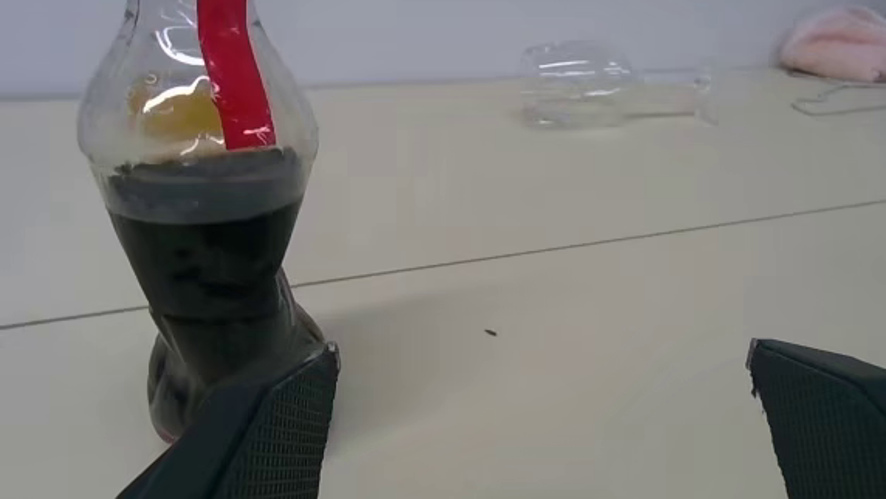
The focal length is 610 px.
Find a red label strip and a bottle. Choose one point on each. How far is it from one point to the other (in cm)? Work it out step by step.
Red label strip: at (239, 95), depth: about 13.4 cm
Bottle: at (197, 126), depth: about 13.0 cm
Offset in the image plane: about 1.1 cm
Depth offset = 13.4 - 13.0 = 0.4 cm
Distance = sqrt(offset in the image plane^2 + depth offset^2) = sqrt(1.1^2 + 0.4^2) = 1.2 cm
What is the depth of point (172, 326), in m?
0.15
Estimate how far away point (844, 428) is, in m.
0.08
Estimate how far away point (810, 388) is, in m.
0.08
